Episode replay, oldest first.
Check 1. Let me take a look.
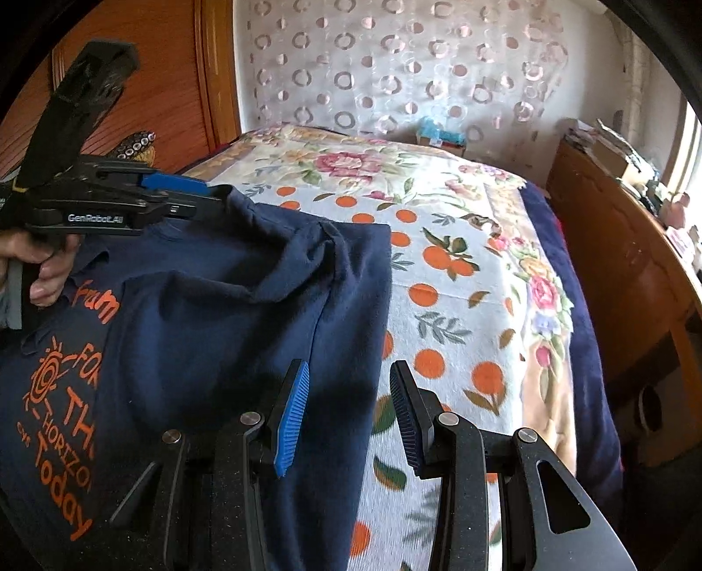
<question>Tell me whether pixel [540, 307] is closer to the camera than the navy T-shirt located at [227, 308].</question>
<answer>no</answer>
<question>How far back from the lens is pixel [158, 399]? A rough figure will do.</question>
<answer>100 mm</answer>
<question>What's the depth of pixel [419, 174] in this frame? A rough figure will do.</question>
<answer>812 mm</answer>
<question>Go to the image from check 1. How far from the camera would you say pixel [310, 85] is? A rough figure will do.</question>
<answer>1335 mm</answer>
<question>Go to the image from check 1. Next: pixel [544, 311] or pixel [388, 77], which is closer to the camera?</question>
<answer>pixel [544, 311]</answer>
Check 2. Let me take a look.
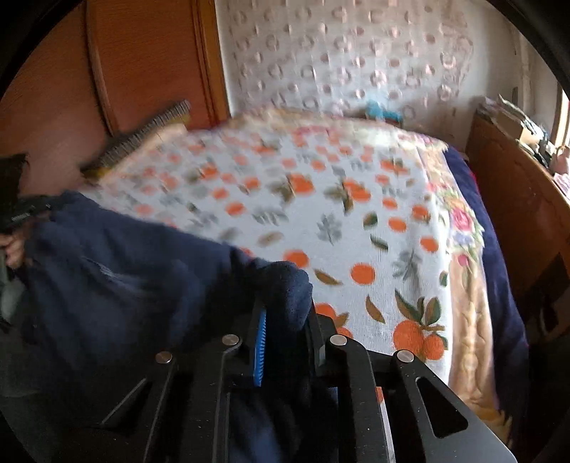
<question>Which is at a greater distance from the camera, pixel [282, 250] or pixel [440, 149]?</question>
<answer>pixel [440, 149]</answer>
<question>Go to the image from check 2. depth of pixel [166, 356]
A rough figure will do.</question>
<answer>63 mm</answer>
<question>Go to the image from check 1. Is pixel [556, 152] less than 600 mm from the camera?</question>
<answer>no</answer>
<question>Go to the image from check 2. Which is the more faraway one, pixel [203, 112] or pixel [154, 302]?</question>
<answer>pixel [203, 112]</answer>
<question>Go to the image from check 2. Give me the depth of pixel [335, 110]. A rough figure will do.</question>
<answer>1559 mm</answer>
